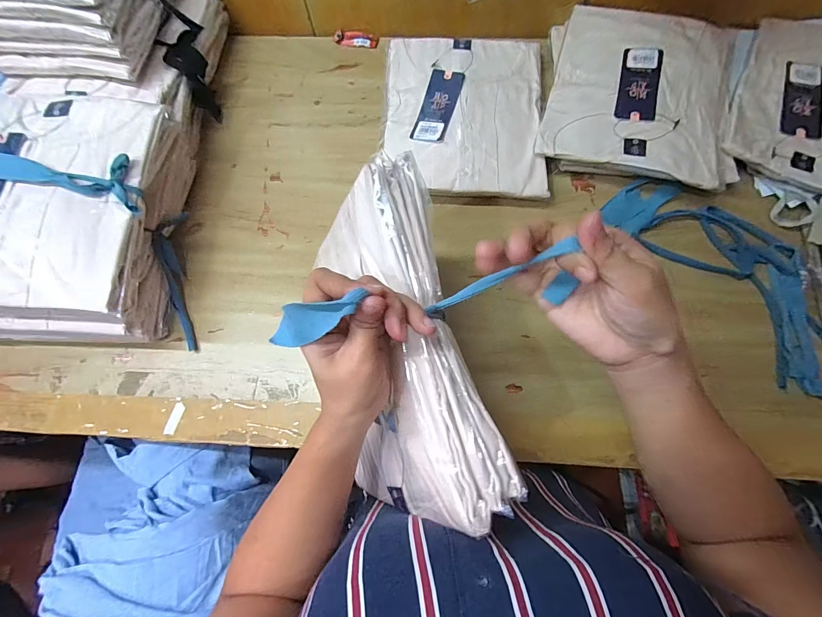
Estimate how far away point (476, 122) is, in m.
0.467
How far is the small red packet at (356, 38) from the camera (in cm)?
55.9
